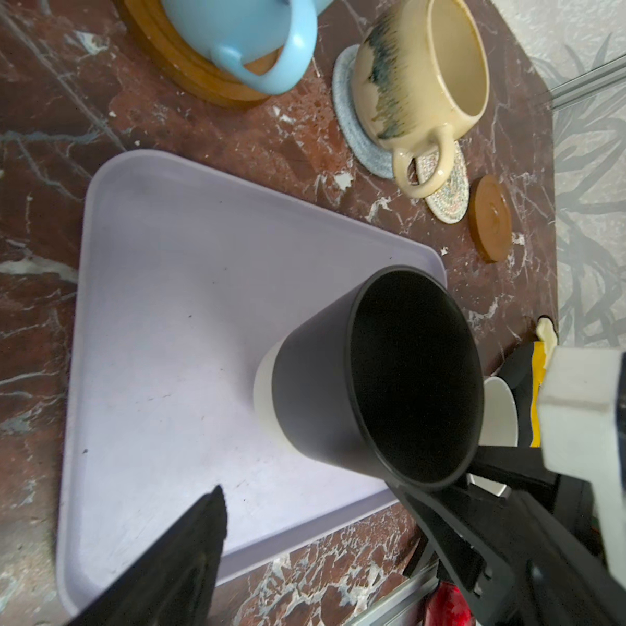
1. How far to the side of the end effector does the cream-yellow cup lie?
4.1 cm right, roughly.
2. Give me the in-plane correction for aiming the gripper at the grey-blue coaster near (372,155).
Go 1.1 cm right and 6.3 cm up.
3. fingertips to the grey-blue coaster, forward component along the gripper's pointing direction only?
28.4 cm from the fingertips.
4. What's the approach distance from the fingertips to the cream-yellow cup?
Something like 22.1 cm.
